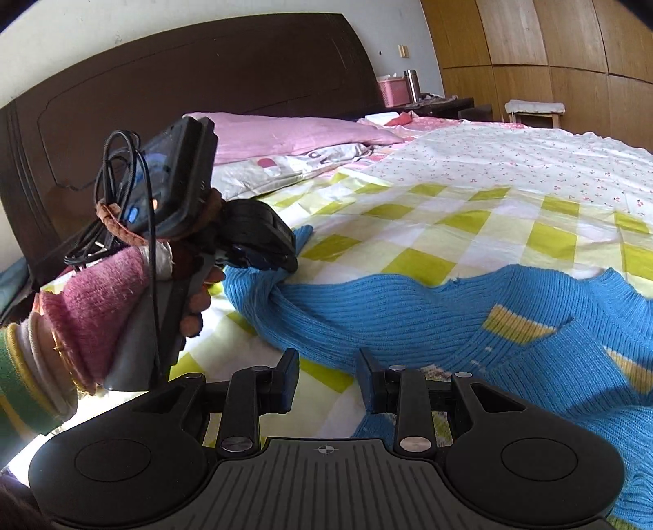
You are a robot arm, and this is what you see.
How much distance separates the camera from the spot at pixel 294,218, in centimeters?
Around 49.2 centimeters.
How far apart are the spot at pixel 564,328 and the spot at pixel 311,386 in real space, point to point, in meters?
Around 0.187 meters.
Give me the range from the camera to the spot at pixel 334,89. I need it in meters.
Around 1.117 meters.
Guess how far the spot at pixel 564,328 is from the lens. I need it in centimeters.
Around 16.5 centimeters.
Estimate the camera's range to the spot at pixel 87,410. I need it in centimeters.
Around 23.4 centimeters.
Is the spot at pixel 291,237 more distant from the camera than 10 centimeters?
Yes.
